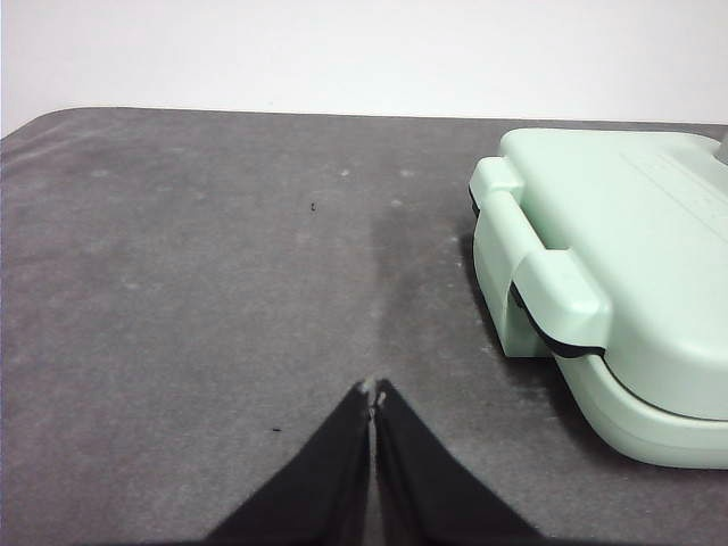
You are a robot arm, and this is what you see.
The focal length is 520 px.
what is distance of pixel [461, 42] to the camera
Report lengths in cm. Return JSON. Answer: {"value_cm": 64.7}
Say the depth of the griddle cover at pixel [614, 274]. Report lengths in cm. Return JSON. Answer: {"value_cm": 22.4}
So how far away from us is pixel [295, 527] in this picture? Report lengths in cm. Return JSON. Answer: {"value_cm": 6.9}
What's the range from the camera to pixel [653, 521]? Report lengths in cm. Return JSON. Answer: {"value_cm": 22.1}
Tell me how far into the scene pixel [107, 456] sits, measured from the camera. Report lengths in cm. Return JSON. Answer: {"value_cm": 23.7}
Is the separation between pixel [327, 46] and the camera under 36 cm? Return JSON. Answer: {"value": false}
Does pixel [222, 162] lie beyond 28 cm of the camera? Return JSON. Answer: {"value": true}
How long would a straight line from the griddle cover at pixel [614, 274] to pixel [327, 46] be? Report lengths in cm. Return JSON. Answer: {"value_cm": 52.7}
